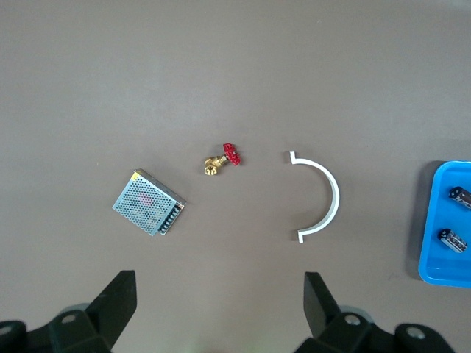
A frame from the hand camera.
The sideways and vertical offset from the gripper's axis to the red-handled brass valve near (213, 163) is 4.0 cm to the left and 5.8 cm up.
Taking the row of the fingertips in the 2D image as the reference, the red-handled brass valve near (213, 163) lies above it.
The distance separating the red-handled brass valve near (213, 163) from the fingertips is 44.0 cm.
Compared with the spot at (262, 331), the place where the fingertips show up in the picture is higher.
